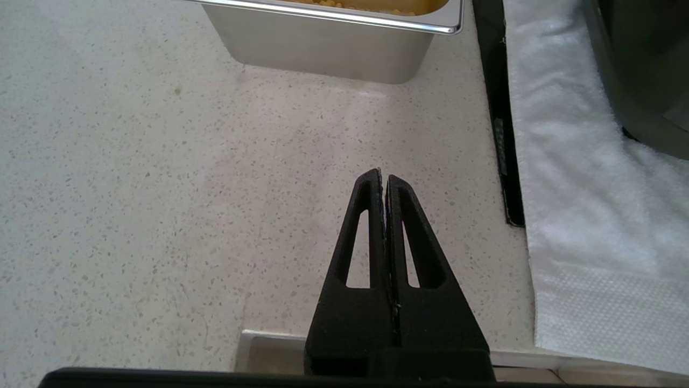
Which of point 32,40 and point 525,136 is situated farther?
point 32,40

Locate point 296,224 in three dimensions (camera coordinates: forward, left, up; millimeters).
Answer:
(313, 44, -23)

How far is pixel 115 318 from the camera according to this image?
28.0 cm

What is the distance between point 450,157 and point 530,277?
12.9 cm

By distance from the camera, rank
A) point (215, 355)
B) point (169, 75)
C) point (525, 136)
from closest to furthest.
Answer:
point (215, 355), point (525, 136), point (169, 75)

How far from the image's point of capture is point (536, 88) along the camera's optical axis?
1.220 ft

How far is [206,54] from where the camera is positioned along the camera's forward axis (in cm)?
41.1

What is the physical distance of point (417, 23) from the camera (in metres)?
0.288

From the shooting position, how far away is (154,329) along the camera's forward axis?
10.85 inches

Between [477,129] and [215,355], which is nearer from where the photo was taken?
[215,355]

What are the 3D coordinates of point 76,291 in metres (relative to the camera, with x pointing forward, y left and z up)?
(0.290, 0.225, -0.077)

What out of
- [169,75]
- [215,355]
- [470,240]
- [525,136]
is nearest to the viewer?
[215,355]

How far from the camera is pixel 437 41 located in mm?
422

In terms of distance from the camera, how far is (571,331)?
270 millimetres

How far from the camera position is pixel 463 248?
0.301m

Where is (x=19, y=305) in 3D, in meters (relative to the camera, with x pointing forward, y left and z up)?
(0.286, 0.268, -0.087)

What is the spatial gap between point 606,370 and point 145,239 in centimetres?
39.4

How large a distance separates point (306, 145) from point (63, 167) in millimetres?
242

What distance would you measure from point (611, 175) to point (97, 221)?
474mm

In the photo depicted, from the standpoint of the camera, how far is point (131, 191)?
1.089ft

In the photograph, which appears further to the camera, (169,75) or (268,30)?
(169,75)

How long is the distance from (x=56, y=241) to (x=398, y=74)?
0.362m

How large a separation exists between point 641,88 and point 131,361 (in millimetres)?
485
